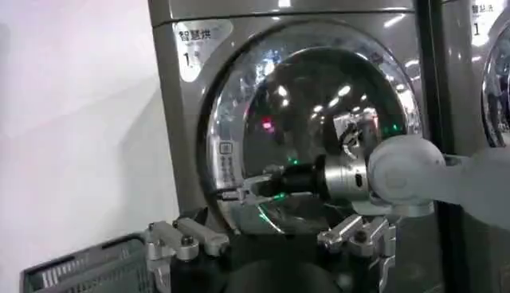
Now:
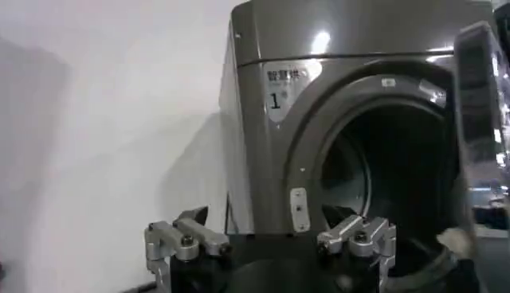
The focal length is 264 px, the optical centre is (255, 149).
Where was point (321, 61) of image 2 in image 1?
[232, 21]
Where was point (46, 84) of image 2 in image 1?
out of view
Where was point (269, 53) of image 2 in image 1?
[181, 13]
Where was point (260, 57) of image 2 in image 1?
[172, 17]
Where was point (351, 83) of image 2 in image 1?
[264, 41]
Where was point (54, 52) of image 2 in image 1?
out of view
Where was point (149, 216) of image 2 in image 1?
[109, 180]
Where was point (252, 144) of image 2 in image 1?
[169, 103]
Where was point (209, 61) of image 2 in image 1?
hidden
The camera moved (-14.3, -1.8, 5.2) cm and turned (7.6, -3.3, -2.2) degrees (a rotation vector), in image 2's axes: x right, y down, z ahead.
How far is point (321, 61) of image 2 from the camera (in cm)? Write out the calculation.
Same point in image 1: (232, 21)
Lens distortion: small
With the camera's turn undone = (232, 21) rotated by (-7.6, 3.3, 2.2) degrees = (252, 62)
Parallax in x = 252 - 321 = -69 px
Pixels from centre = 252 - 255 = -3 px
Depth = (focal length * move right - pixels from centre * move ahead) / parallax = (264 * (-14.3) - (-3) * 5.2) / (-69) = (-3775.2 - (-15.6)) / (-69) = -3759.6 / (-69) = 54.5 cm
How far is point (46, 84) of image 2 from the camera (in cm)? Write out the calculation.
Same point in image 1: out of view, so can't triangulate
Estimated depth ~ 113.7 cm
